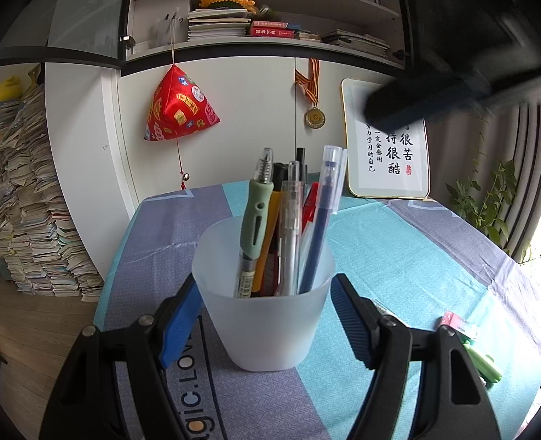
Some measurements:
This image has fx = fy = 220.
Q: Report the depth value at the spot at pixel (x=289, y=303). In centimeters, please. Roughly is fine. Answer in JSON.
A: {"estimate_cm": 8}
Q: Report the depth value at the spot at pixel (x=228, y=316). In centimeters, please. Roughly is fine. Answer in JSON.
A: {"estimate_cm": 9}
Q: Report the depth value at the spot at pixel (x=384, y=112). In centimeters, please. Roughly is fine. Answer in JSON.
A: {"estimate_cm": 6}
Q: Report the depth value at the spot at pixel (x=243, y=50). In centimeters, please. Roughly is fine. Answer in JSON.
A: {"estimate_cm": 48}
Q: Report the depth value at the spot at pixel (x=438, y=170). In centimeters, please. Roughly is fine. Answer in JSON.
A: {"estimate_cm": 68}
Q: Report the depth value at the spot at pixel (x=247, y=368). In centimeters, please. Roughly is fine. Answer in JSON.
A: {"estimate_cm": 13}
